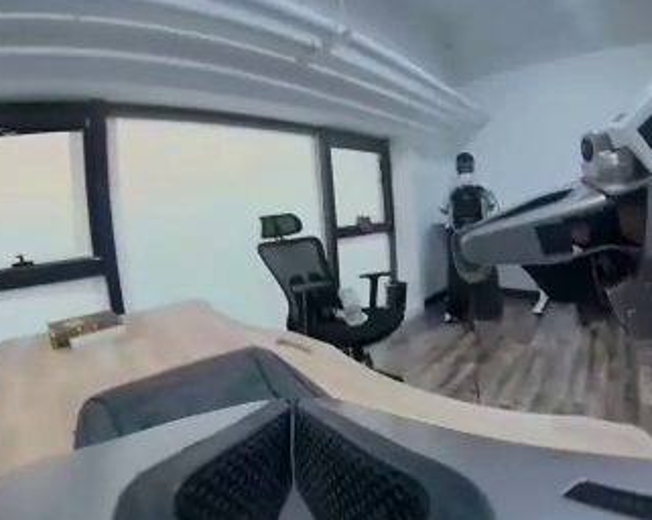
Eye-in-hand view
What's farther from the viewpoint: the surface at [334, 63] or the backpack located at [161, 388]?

the surface at [334, 63]

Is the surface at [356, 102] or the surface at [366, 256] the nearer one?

the surface at [356, 102]

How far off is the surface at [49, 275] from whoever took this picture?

116 centimeters

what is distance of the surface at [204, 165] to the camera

174 centimeters

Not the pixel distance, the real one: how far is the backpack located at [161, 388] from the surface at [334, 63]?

193 centimeters

